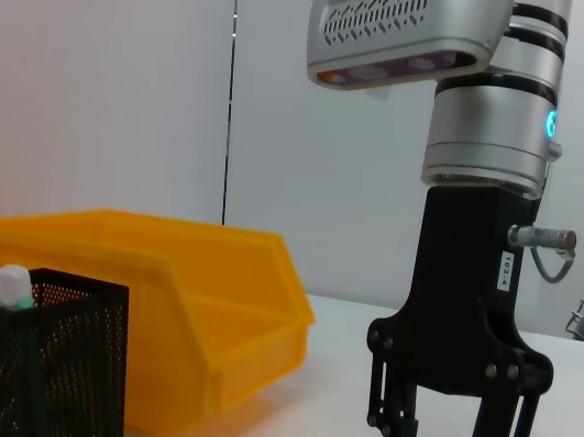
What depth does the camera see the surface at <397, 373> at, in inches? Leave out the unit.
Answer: 11.5
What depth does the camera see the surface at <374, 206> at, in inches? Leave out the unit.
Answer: 32.2
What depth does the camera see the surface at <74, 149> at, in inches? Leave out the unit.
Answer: 24.9
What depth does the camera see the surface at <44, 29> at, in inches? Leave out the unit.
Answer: 22.9
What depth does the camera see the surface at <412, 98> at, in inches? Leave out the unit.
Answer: 31.2
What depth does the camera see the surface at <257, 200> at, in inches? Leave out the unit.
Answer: 34.2
